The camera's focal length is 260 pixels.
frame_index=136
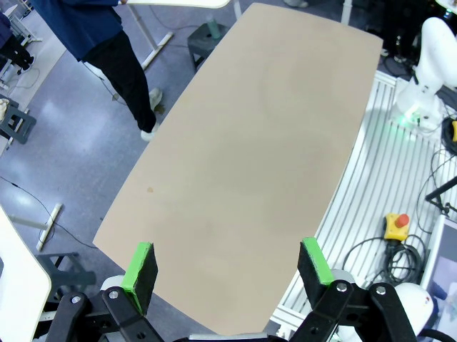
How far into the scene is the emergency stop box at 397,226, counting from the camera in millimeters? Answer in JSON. {"value_mm": 670}
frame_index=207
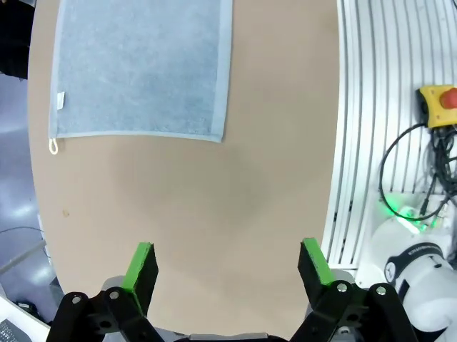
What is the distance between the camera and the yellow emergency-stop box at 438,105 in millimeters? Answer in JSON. {"value_mm": 355}
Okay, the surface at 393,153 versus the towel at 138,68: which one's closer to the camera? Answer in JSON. {"value": "towel at 138,68"}
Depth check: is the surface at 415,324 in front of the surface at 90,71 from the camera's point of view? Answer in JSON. {"value": true}
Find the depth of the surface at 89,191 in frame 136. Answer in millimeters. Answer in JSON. {"value_mm": 1905}
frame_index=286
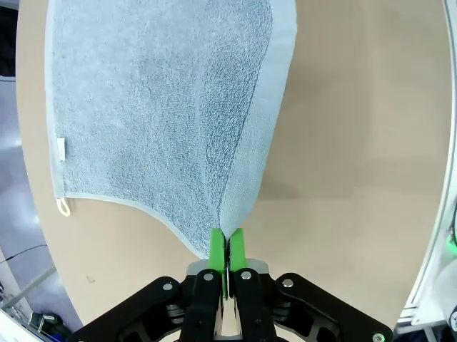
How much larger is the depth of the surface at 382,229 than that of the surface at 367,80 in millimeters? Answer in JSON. {"value_mm": 37}
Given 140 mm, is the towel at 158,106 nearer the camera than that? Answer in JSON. {"value": false}
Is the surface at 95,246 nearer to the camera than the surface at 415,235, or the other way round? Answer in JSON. {"value": "surface at 415,235"}
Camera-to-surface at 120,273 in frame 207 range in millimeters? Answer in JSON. {"value_mm": 479}
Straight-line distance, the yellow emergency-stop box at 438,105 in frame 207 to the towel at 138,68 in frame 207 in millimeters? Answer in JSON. {"value_mm": 535}
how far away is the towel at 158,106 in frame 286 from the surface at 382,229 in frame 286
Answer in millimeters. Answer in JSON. {"value_mm": 275}
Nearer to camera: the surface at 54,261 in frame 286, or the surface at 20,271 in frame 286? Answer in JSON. {"value": "surface at 54,261 in frame 286"}
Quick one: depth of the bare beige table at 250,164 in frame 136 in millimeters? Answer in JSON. {"value_mm": 756}
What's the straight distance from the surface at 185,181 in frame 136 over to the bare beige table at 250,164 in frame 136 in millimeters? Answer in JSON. {"value_mm": 202}
